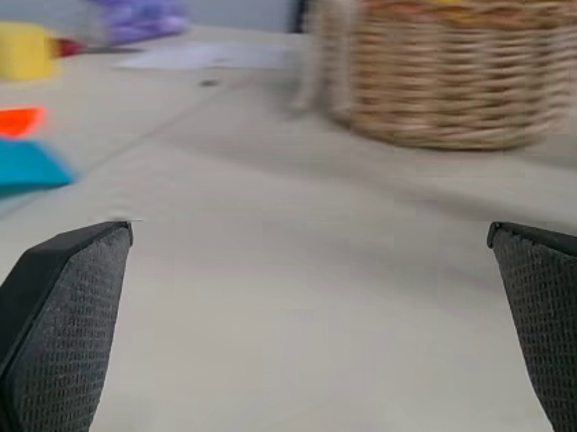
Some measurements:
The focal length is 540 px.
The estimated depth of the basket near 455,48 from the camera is 36.0 centimetres.
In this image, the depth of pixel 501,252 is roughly 10.0 centimetres.
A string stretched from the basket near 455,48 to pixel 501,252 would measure 29.4 centimetres.
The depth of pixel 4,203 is 31.8 centimetres.
